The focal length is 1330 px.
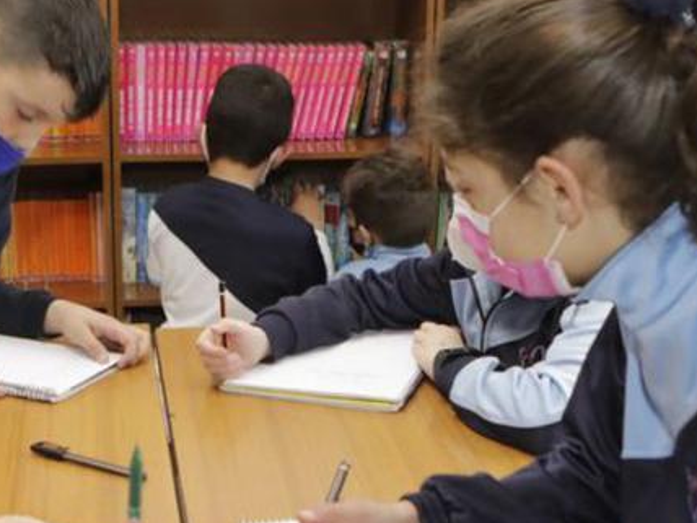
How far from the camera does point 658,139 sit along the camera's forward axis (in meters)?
1.19

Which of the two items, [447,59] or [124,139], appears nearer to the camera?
[447,59]

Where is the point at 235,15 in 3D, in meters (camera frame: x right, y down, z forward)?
(-0.33, -0.72, 3.85)

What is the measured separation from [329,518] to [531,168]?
1.34ft

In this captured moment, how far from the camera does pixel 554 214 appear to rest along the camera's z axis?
1.25 metres

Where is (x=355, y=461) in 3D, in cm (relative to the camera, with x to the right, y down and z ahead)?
(1, 25, 167)

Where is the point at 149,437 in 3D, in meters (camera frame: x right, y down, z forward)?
(-0.26, 0.23, 1.74)

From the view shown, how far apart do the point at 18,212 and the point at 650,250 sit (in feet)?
8.94

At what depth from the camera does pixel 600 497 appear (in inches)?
56.5

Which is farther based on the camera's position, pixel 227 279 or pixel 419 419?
pixel 227 279

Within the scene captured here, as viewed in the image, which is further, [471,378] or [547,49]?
[471,378]

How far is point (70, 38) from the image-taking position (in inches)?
80.5

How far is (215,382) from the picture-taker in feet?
6.27

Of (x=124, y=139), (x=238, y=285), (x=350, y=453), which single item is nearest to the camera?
(x=350, y=453)

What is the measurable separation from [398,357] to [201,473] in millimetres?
456

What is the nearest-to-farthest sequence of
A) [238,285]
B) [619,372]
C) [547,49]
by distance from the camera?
[547,49] < [619,372] < [238,285]

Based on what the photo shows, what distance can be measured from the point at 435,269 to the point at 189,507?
686mm

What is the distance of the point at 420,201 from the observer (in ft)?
9.06

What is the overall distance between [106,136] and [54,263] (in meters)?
0.44

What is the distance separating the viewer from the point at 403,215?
2746 mm

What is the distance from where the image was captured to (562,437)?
153 centimetres

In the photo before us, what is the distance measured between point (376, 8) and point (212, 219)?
1.48m

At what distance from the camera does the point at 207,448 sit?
1.70 m
